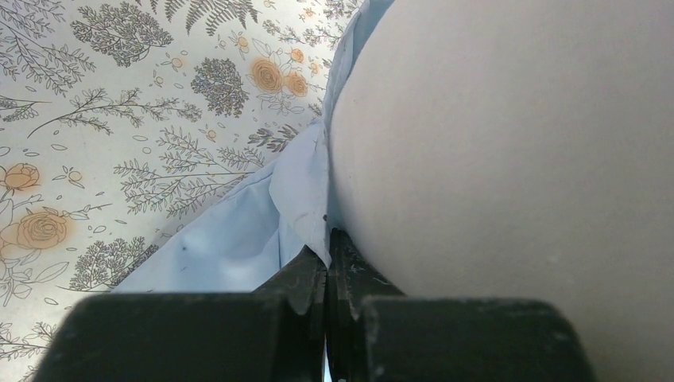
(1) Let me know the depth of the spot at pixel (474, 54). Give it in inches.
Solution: 3.5
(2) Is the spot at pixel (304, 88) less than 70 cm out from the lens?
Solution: yes
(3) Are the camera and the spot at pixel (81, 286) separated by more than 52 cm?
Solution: no
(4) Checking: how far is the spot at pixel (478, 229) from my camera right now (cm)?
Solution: 8.8
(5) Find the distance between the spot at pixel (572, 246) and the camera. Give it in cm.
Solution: 7.5
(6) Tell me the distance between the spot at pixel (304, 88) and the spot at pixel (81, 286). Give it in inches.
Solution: 11.8
